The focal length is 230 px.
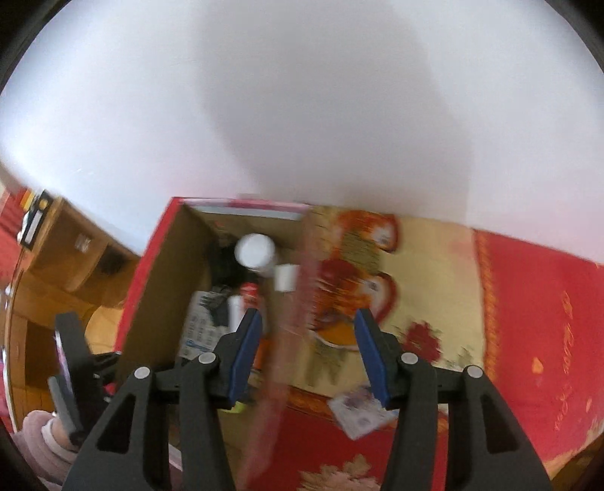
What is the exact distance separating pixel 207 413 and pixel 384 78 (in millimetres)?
218

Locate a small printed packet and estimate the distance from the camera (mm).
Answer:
(359, 410), 196 mm

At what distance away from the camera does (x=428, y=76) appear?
0.111 metres

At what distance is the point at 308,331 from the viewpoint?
0.801 ft

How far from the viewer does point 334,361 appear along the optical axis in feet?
0.739

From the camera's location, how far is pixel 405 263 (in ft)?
0.830

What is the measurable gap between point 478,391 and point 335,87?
0.219 metres

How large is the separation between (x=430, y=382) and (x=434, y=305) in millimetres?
196

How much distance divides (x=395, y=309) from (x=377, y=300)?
0.022 metres

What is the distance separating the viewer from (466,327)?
20.4 cm

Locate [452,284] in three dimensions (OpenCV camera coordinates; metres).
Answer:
(0.178, 0.036, 0.228)

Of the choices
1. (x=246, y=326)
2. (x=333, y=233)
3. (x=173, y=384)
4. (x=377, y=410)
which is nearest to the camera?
(x=173, y=384)

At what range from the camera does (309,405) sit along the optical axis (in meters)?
0.210

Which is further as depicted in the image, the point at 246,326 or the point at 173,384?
the point at 246,326

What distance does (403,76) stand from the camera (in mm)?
123

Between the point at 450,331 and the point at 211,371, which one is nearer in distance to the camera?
the point at 211,371

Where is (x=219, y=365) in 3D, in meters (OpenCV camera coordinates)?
(-0.030, 0.041, 0.076)

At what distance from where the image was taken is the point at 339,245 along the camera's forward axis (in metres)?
0.279
